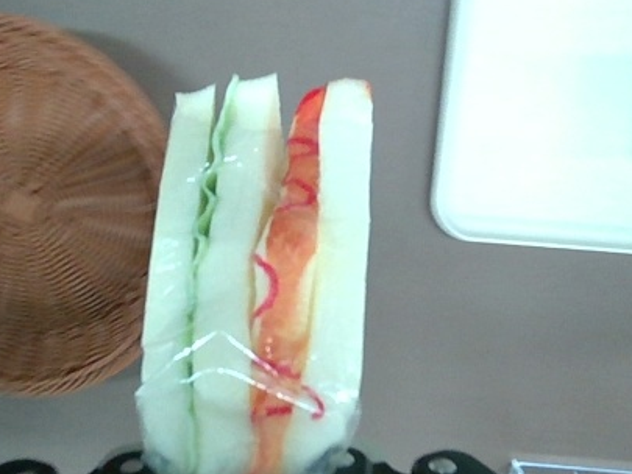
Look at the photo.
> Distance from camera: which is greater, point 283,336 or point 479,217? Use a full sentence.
In terms of distance to the camera, between point 283,336 and point 479,217 the larger belongs to point 479,217.
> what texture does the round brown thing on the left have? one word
Woven
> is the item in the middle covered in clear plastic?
Yes, it has clear plastic wrap around it.
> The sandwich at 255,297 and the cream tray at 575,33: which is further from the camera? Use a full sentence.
Measured from the camera, the farther of the sandwich at 255,297 and the cream tray at 575,33 is the cream tray.
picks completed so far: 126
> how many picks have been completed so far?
126 picks
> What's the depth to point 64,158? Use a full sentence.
Point 64,158 appears at a camera distance of 47.6 centimetres.
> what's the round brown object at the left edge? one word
Basket
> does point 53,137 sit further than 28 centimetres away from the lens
Yes.
